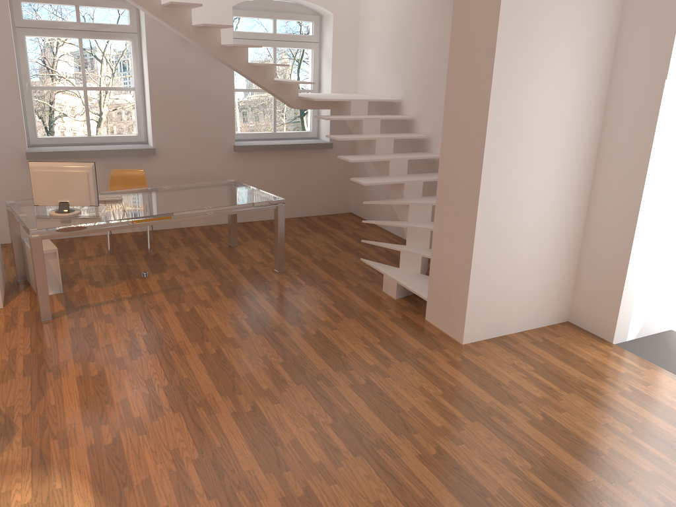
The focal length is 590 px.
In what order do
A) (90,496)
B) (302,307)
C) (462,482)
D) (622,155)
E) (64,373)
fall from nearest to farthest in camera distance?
(90,496)
(462,482)
(64,373)
(622,155)
(302,307)

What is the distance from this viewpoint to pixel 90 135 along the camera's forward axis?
682 cm

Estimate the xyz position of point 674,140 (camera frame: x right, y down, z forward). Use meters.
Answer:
(2.42, -0.81, 4.21)

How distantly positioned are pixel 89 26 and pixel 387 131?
3586mm

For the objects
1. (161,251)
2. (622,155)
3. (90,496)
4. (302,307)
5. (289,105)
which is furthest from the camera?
(289,105)

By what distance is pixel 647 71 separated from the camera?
4.09 m

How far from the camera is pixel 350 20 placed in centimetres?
747

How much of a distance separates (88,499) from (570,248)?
12.5 feet

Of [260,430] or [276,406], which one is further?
[276,406]

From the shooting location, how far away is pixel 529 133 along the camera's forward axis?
4.17 metres

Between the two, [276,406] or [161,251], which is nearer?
[276,406]

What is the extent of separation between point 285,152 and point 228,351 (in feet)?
12.8

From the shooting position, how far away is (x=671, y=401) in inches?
150

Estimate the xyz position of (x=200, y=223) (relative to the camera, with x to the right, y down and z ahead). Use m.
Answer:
(-1.73, -0.38, 7.37)

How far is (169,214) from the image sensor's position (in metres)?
5.01

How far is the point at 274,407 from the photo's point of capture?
359cm

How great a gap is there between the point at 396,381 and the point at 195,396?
1.31 m

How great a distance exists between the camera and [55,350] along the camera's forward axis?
4.18m

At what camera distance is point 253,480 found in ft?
9.71

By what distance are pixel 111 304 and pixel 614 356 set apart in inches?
160

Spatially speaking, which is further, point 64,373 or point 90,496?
point 64,373

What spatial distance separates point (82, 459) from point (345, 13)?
243 inches

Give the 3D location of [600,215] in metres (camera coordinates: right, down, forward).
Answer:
(2.05, -0.30, 4.57)
